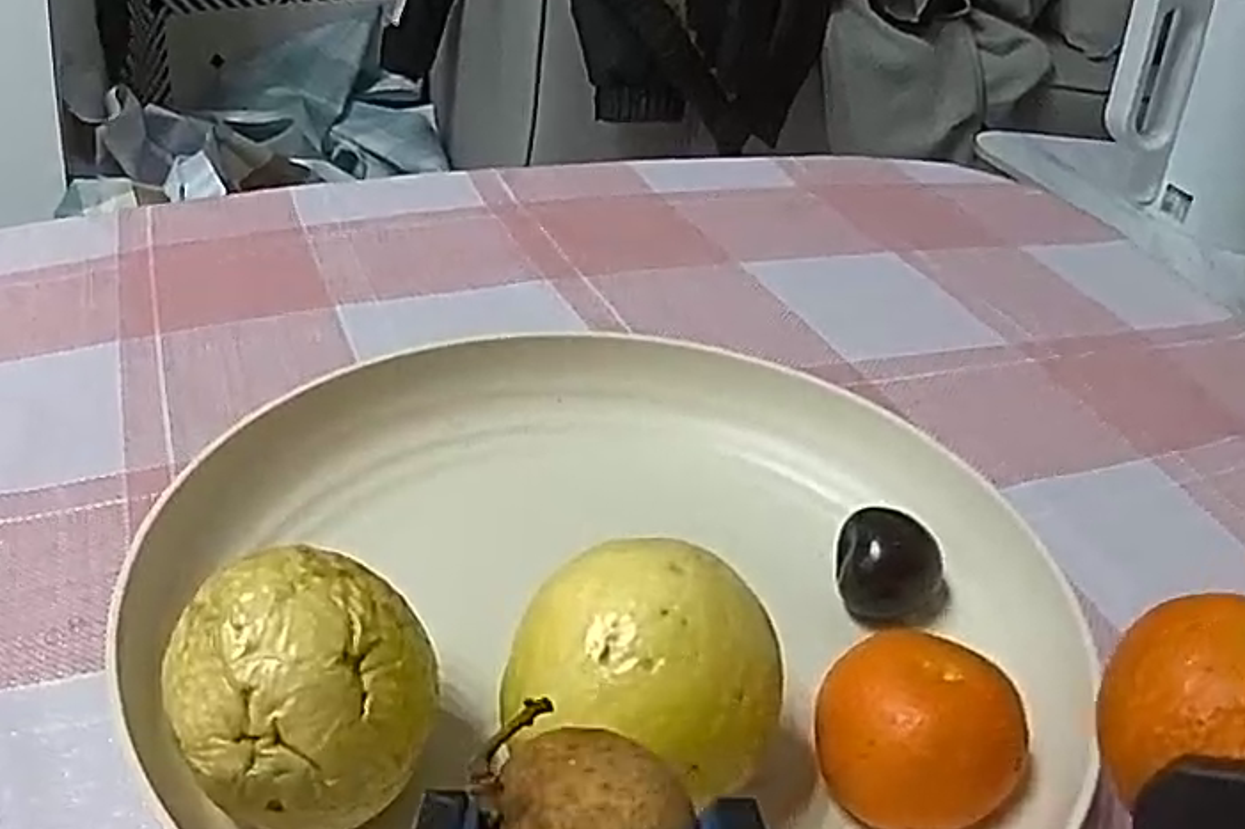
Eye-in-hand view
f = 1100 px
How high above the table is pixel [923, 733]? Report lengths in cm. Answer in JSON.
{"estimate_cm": 3.0}
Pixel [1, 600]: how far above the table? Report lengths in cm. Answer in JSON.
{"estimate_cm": 0.0}
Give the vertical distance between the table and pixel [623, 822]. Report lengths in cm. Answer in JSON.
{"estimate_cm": 7.2}
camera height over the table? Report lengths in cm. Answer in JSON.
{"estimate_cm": 16.6}
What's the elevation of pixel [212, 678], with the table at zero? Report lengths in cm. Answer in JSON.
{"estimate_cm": 4.4}
